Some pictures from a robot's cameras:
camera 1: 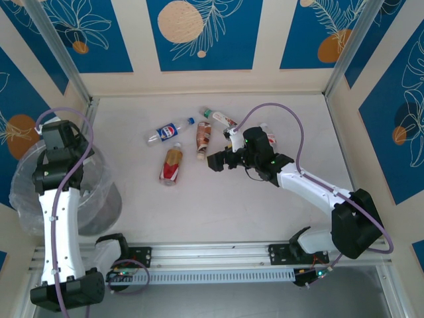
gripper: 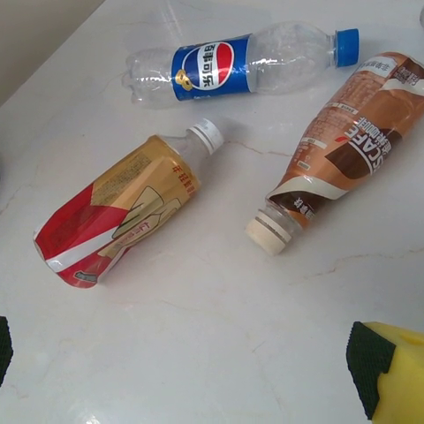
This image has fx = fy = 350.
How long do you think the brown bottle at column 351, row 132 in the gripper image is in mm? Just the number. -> 166
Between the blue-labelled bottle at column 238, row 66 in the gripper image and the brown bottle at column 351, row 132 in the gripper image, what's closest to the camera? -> brown bottle
